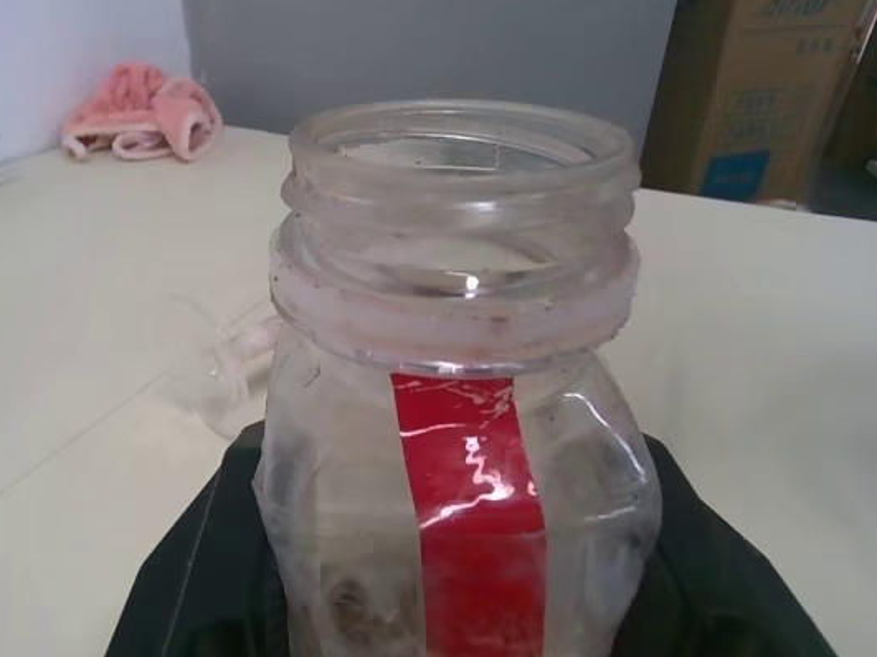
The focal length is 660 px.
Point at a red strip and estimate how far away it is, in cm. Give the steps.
Location: (474, 492)
Edges: (422, 573), (546, 560)
Size in the image = √((546 − 422)² + (573 − 560)²) = 125 px
Actual size ≈ 1.1 cm
Depth = focal length × actual size / size in the image = 660 × 1.1 / 125 = 5.8 cm
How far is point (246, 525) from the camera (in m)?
0.067
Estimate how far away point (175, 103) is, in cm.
68.1
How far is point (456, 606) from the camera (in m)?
0.062
